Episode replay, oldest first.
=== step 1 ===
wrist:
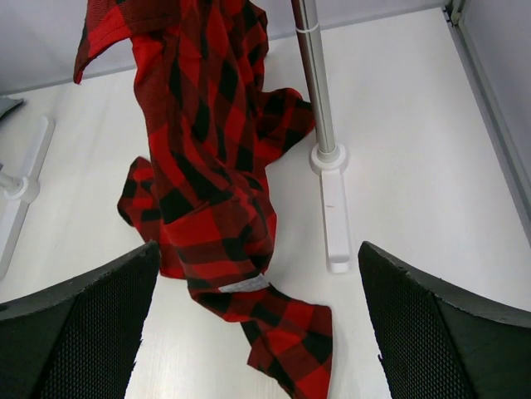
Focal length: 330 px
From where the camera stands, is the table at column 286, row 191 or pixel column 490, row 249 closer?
pixel column 490, row 249
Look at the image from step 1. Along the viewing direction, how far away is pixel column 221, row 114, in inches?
15.5 inches
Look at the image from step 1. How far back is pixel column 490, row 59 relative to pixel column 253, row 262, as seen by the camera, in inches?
8.3 inches
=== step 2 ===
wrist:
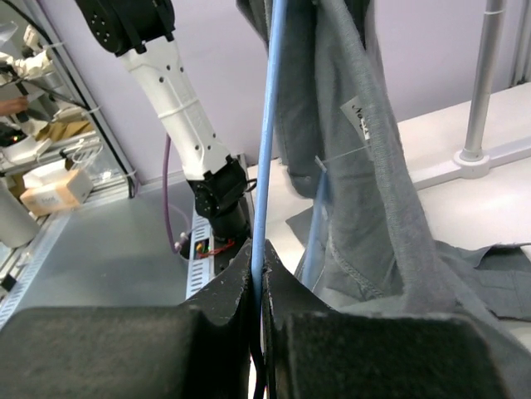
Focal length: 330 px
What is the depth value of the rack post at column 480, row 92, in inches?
19.0 inches
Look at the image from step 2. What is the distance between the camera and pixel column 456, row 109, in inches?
29.4 inches
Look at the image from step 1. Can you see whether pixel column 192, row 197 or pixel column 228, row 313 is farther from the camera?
pixel column 228, row 313
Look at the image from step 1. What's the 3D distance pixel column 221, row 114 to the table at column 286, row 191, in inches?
7.2 inches
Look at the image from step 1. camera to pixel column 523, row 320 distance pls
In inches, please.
2.6 inches
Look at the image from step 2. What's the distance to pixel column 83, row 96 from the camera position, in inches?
27.7 inches
